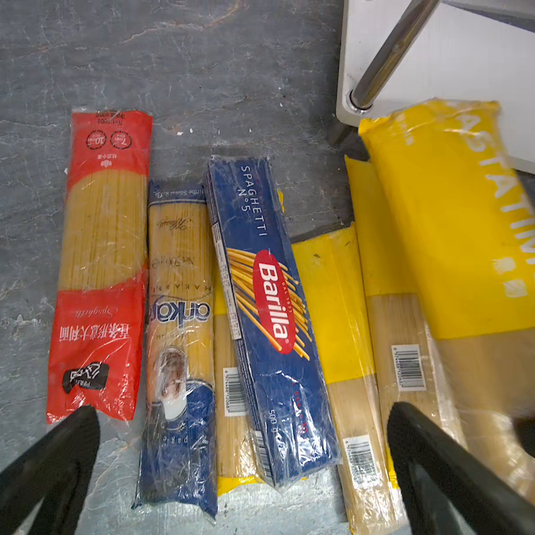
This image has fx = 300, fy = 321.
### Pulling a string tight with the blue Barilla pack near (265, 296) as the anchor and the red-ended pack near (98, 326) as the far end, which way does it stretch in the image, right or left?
left

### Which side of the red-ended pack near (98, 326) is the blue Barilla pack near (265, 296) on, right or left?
right

